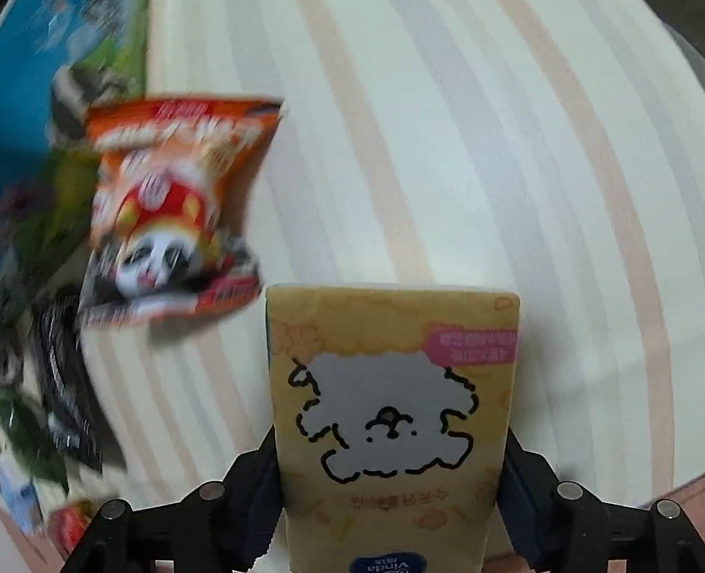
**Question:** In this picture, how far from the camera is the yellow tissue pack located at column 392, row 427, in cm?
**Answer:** Roughly 8.0 cm

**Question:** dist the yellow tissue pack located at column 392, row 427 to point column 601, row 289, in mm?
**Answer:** Roughly 98 mm

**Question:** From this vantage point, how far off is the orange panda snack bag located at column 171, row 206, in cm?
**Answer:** Roughly 12.0 cm

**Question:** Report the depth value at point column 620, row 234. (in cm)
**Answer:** Roughly 11.1 cm

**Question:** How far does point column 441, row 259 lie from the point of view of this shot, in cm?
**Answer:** Roughly 12.9 cm

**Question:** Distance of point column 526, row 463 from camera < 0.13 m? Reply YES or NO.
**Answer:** YES

